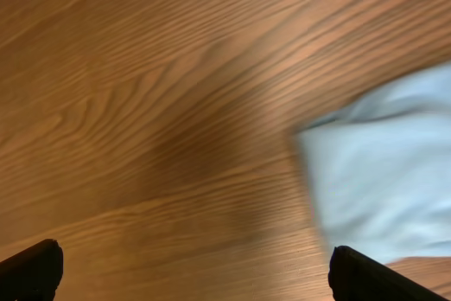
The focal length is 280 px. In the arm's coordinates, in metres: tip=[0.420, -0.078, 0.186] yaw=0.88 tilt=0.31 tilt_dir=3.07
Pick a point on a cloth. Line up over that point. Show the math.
Cloth: pixel (388, 148)
Spot straight below the gripper: (232, 152)
Offset right in the image ≈ 0.140 m
Offset up in the image ≈ 0.011 m
Image right, in the arm's axes = (cos(yaw), sin(yaw)) = (cos(0.88), sin(0.88)) = (0.637, 0.771)
Image up, in the arm's axes = (-sin(yaw), cos(yaw)) = (-0.771, 0.637)
Move = offset right · image right + offset up · image up = 0.140 · (0.637, 0.771) + 0.011 · (-0.771, 0.637) = (0.081, 0.115) m
Target = tip + move = (0.420, -0.078) + (0.081, 0.115) = (0.501, 0.037) m
Distance to move = √(0.081² + 0.115²) = 0.141 m
Already lined up (within 0.02 m)? 0.141 ≥ 0.02, so no
